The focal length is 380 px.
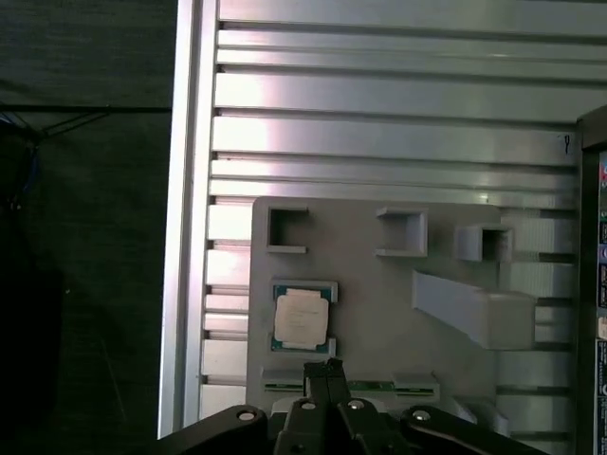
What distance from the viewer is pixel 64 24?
1.22m

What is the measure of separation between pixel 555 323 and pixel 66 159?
133.3cm

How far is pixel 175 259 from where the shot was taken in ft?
1.09

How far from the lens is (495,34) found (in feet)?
1.12

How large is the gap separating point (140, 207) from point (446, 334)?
1.07m

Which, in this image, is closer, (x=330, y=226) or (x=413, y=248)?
(x=413, y=248)

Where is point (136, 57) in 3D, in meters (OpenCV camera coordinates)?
(-0.536, -0.564, 1.208)

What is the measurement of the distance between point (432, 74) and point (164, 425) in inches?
15.56

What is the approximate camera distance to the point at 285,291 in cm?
31.5

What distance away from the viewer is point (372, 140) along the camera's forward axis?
1.106 feet

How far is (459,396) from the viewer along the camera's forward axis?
0.33 metres

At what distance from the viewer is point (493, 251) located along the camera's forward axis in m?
0.31

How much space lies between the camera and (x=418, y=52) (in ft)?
1.11

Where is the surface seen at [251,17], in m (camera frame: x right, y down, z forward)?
(-0.045, -0.195, 0.340)

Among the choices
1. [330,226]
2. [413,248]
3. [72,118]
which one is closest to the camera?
[413,248]

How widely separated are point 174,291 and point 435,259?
0.23 m

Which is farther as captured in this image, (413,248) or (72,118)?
(72,118)

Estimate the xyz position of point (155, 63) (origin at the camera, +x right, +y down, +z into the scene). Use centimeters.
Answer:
(-47.3, -54.4, 120.6)

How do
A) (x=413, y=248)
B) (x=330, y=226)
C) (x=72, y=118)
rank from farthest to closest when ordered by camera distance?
(x=72, y=118) > (x=330, y=226) > (x=413, y=248)

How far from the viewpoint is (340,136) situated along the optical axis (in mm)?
337

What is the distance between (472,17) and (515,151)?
5.06 inches

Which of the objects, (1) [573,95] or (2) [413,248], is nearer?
(2) [413,248]

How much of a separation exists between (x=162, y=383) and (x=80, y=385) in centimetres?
105.7
